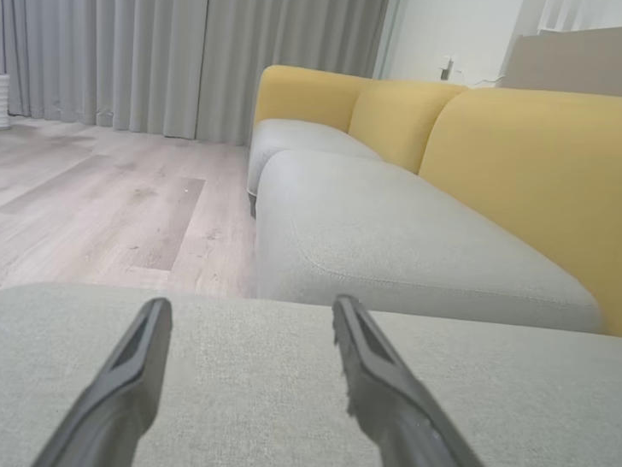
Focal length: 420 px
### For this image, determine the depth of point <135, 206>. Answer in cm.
Somewhere near 175.0 centimeters.

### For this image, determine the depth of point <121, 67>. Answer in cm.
Somewhere near 340.0 centimeters.

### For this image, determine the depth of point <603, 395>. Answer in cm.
Somewhere near 39.6 centimeters.

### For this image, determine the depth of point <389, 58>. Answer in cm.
Somewhere near 337.0 centimeters.

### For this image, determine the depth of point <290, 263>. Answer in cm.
Somewhere near 73.8 centimeters.

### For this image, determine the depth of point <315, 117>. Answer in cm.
Somewhere near 289.9 centimeters.

